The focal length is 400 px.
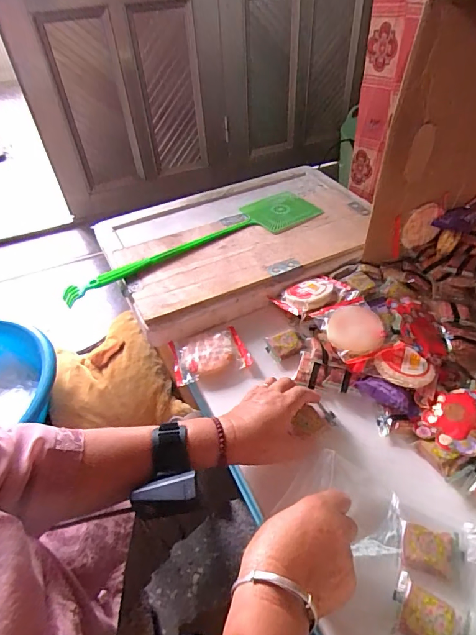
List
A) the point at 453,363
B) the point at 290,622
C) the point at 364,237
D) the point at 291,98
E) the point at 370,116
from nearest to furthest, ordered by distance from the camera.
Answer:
the point at 290,622 < the point at 453,363 < the point at 364,237 < the point at 370,116 < the point at 291,98

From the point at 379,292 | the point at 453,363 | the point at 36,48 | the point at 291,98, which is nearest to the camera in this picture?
the point at 453,363

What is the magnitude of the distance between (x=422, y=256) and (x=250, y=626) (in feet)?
2.05

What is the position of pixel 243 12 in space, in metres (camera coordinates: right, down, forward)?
(0.026, -1.325, 1.717)

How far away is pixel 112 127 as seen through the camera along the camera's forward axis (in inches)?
70.41

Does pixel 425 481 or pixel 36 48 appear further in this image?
pixel 36 48

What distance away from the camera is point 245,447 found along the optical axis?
1.404ft

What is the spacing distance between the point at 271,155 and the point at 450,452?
5.890 ft

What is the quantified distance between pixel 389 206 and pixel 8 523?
66.9 centimetres

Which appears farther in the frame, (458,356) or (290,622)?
(458,356)

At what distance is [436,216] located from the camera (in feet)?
2.28

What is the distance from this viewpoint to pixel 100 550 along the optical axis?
1.460 feet

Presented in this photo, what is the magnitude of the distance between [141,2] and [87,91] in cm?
40.8

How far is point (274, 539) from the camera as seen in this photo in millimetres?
320

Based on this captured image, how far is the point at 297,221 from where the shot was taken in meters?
0.80

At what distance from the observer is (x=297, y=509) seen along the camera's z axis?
13.44 inches

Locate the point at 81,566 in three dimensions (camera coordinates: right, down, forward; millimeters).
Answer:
(-168, 269, 426)

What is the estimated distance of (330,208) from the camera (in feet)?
2.75

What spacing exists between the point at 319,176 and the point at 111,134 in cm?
123.9

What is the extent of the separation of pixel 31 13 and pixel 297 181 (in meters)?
1.38

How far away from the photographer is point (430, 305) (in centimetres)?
64.0

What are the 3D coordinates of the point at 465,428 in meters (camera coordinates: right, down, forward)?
(0.268, 0.131, 0.466)
